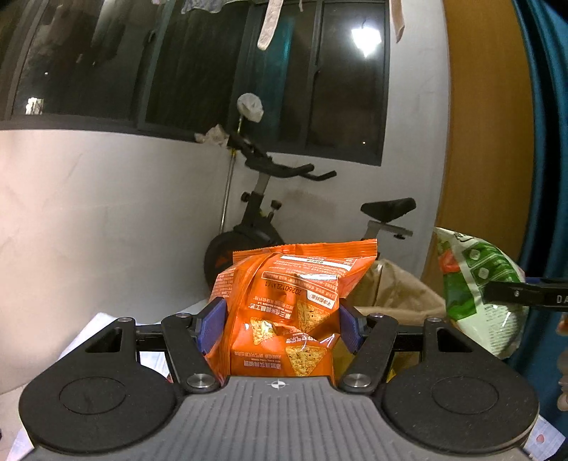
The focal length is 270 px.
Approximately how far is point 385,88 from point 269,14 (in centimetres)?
83.3

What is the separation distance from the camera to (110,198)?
3.116 ft

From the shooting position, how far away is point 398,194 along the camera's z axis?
1245mm

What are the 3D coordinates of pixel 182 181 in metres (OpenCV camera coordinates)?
(-0.503, -0.299, 1.311)

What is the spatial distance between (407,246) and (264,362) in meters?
1.313

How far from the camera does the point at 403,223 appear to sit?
1.220 m

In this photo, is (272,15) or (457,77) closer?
(457,77)

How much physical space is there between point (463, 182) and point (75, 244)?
135.9 cm

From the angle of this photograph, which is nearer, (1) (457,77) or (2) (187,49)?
(1) (457,77)

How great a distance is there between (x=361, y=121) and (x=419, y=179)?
0.466m

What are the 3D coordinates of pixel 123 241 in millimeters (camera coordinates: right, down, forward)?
(-690, 10, 1044)

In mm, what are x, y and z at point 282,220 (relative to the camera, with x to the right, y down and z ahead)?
(23, -107, 1574)

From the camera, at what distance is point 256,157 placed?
120.4 centimetres

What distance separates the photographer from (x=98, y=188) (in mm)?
882

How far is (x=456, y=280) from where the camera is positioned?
215mm

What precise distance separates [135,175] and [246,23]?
4.841ft

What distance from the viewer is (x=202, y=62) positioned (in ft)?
4.464

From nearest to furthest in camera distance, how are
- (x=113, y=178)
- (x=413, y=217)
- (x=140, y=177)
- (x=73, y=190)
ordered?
1. (x=73, y=190)
2. (x=113, y=178)
3. (x=140, y=177)
4. (x=413, y=217)

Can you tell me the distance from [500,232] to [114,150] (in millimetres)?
1419

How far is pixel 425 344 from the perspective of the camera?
74 millimetres

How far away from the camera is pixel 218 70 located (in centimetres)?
149.0

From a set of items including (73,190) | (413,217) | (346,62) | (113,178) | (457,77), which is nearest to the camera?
(457,77)

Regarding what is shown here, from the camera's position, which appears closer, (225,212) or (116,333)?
(116,333)
